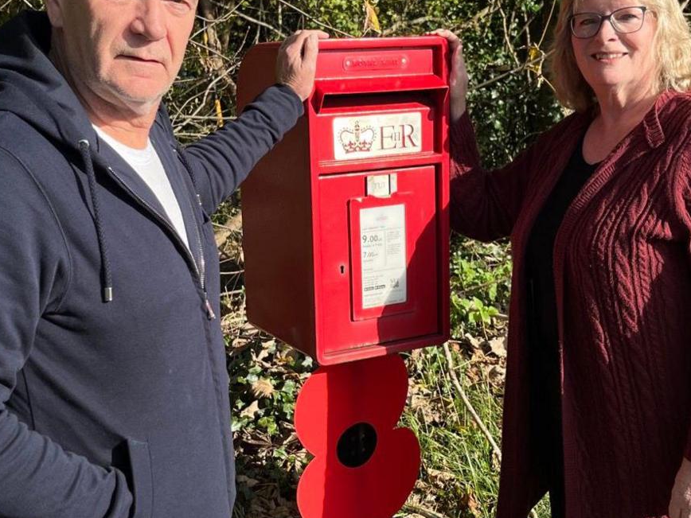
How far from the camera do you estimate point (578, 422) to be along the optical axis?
2208 mm

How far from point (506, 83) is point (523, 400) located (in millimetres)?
3769

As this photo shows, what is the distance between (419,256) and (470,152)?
1.13 ft

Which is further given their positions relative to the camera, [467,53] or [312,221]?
[467,53]

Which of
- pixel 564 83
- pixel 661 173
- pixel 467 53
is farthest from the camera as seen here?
pixel 467 53

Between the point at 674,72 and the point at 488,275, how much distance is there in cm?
262

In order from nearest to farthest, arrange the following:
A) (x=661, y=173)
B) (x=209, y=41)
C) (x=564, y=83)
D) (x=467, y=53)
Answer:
(x=661, y=173) → (x=564, y=83) → (x=209, y=41) → (x=467, y=53)

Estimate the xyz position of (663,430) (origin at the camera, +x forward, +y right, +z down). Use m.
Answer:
(2.13, 0.74, 0.40)

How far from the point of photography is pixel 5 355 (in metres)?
1.31

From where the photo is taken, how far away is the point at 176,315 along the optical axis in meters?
1.54

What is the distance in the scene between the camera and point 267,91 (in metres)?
2.26

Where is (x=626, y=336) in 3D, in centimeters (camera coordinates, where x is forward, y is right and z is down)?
(210, 65, 18)

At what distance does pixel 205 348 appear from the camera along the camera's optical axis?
1.64 metres

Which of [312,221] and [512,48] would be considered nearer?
[312,221]

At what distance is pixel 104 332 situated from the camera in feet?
4.71

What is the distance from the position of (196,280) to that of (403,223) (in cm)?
97

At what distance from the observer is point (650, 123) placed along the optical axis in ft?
7.03

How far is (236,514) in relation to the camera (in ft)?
10.8

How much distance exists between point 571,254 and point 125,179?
1111mm

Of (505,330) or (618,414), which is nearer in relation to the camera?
(618,414)

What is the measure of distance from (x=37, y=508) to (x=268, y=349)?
2.69m

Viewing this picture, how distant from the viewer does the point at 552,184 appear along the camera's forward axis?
7.61 ft

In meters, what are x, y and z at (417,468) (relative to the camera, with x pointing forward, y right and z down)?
(2.79, 0.22, 0.65)
